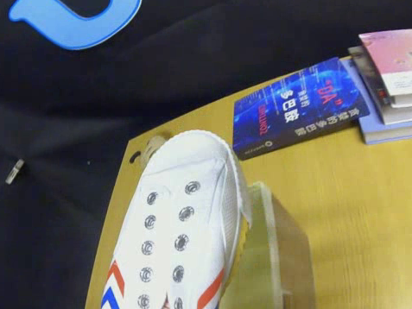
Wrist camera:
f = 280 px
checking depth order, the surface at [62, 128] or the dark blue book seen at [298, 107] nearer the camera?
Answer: The dark blue book seen at [298, 107], I think.
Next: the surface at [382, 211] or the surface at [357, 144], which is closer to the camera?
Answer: The surface at [382, 211].
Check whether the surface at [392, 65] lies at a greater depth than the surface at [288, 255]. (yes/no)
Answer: yes
